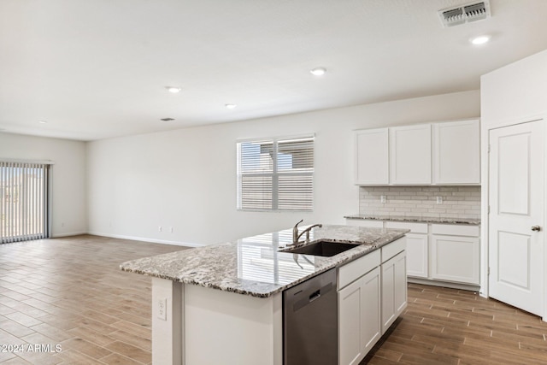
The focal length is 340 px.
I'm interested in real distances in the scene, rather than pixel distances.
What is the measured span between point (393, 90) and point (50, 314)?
5051 millimetres

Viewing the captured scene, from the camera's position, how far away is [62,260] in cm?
639

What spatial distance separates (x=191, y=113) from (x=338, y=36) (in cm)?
384

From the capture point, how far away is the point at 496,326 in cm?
332

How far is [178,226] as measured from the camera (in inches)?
315

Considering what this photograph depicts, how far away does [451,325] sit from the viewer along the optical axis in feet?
11.0

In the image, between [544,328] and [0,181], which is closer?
[544,328]

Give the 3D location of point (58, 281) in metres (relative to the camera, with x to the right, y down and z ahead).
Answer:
(-3.13, 1.44, 4.95)

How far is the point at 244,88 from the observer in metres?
4.71

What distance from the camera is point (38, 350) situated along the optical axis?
2.89m

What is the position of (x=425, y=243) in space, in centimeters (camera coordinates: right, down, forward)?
(206, 83, 462)

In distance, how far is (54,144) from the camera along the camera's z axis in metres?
9.34

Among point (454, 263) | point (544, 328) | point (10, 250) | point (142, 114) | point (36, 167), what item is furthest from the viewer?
point (36, 167)

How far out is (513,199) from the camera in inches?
152

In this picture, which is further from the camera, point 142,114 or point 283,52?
point 142,114

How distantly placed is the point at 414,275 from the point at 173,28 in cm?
427

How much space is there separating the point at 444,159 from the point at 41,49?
16.2 feet

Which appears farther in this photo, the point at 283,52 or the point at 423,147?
the point at 423,147

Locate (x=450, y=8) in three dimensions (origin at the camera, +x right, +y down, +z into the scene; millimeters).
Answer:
(1373, -1343, 2631)

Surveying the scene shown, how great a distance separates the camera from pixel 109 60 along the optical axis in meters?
3.64

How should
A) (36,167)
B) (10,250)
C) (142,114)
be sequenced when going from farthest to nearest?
(36,167)
(10,250)
(142,114)

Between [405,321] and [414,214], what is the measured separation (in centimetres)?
215

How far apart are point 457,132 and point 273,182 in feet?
10.9
